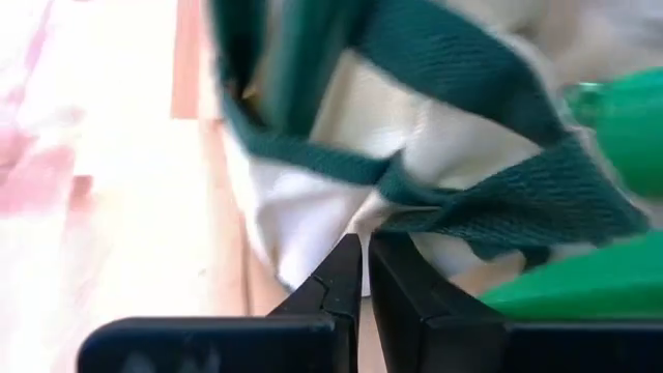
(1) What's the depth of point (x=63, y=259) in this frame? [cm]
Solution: The camera is 15.3cm from point (x=63, y=259).
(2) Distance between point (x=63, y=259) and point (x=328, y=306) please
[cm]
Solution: Around 15.5cm.
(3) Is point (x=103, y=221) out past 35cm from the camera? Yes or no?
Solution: No.
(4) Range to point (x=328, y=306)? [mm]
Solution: Around 61mm.
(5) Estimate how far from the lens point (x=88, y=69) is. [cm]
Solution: Roughly 22.0cm.
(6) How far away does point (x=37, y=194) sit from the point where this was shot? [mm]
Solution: 167mm.
